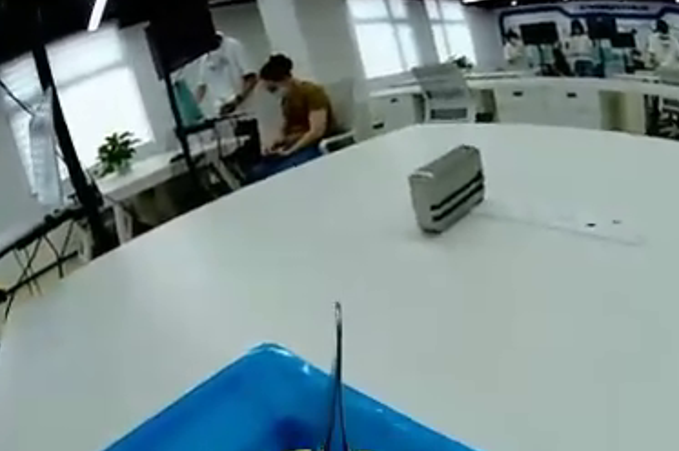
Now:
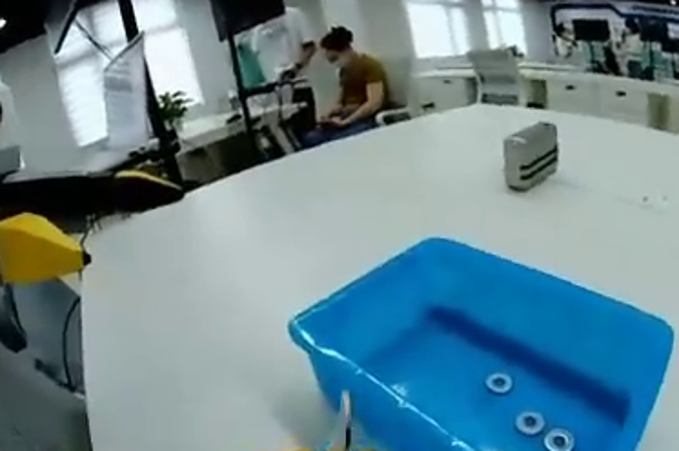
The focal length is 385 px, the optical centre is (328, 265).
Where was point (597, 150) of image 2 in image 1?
[535, 167]
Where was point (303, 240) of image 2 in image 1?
[184, 318]
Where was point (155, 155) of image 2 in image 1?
[76, 214]
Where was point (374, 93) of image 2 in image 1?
[316, 121]
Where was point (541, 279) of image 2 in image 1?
[384, 413]
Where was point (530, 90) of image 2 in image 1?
[480, 100]
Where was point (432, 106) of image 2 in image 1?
[381, 126]
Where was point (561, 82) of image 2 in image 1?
[509, 90]
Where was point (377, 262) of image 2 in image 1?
[247, 349]
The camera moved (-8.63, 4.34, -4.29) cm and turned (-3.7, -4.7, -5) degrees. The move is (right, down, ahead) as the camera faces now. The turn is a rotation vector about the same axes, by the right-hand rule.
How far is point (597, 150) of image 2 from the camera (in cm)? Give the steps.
In image 1: (535, 167)
Lens distortion: too large to triangulate
Depth by eye: about 52.7 cm
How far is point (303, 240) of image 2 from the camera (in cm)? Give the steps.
In image 1: (184, 318)
Lens distortion: too large to triangulate
Depth by eye: about 41.0 cm
